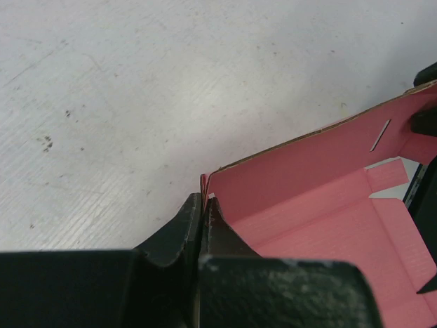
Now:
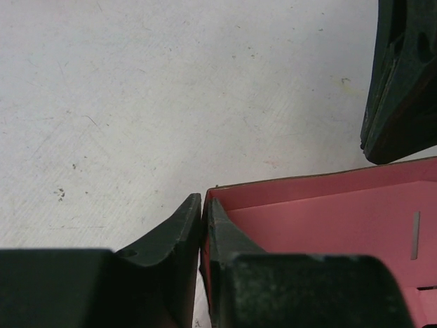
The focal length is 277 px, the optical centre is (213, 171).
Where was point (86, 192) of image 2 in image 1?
[82, 149]
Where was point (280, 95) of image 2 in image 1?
[292, 101]
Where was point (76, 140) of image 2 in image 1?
[73, 82]
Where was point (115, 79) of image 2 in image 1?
[129, 23]
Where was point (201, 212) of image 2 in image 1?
on the gripper
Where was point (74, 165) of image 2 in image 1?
[68, 112]
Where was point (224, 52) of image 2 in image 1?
[250, 39]
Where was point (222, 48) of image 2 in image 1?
[248, 33]
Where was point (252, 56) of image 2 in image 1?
[275, 53]
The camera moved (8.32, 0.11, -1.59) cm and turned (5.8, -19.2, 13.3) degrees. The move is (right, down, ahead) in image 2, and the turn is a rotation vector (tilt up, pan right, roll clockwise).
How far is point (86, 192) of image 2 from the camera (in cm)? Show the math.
Match in image 1: (82, 149)
Lens distortion: small
With the camera's turn undone = (82, 149) rotated by (-5.8, 19.2, -13.3) degrees = (184, 196)
Disparity in x = 184 - 86 = 98 px
Pixels from centre = 184 - 213 = -29 px
Depth = (focal length * move right - pixels from centre * move ahead) / disparity = (277 * 8.32 - (-29) * (-1.59)) / 98 = (2304.64 - 46.11) / 98 = 2258.53 / 98 = 23.0 cm
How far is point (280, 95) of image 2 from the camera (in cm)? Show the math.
Match in image 1: (292, 101)
Lens distortion: small
With the camera's turn undone = (292, 101) rotated by (-5.8, 19.2, -13.3) degrees = (384, 92)
Disparity in x = 384 - 280 = 104 px
Pixels from centre = 384 - 213 = 171 px
Depth = (focal length * move right - pixels from centre * move ahead) / disparity = (277 * 8.32 - 171 * (-1.59)) / 104 = (2304.64 - (-271.89)) / 104 = 2576.53 / 104 = 24.8 cm
